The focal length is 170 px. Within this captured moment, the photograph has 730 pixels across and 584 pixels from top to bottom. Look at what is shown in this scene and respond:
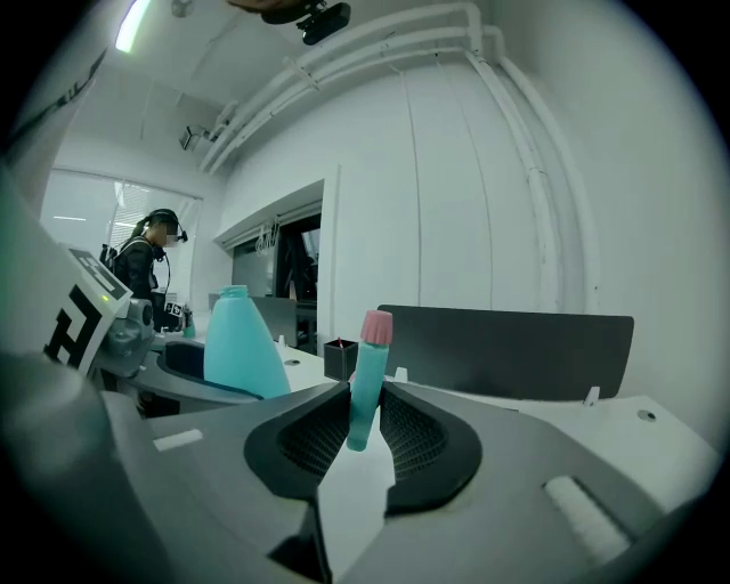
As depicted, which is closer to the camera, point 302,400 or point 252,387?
point 302,400

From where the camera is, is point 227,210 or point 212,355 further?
point 227,210

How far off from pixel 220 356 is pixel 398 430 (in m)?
0.139

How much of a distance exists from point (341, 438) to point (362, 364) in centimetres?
5.3

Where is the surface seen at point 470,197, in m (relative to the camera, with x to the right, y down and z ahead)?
(0.453, -0.409, 0.616)

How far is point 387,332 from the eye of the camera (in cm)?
9.2

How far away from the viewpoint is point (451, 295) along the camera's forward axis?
0.664 meters

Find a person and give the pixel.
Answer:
(149, 267)

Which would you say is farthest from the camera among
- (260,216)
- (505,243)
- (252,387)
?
(260,216)

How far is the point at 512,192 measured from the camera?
0.529 meters

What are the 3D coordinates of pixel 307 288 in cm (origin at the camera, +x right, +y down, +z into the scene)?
(-57.8, -4.9, 167.7)

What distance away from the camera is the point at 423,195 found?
0.709 meters

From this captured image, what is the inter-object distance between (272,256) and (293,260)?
29.5 centimetres

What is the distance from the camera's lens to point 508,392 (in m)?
0.343

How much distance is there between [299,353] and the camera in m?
0.725

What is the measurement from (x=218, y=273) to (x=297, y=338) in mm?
2286

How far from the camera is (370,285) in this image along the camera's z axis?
0.829 metres

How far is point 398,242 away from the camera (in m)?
0.766
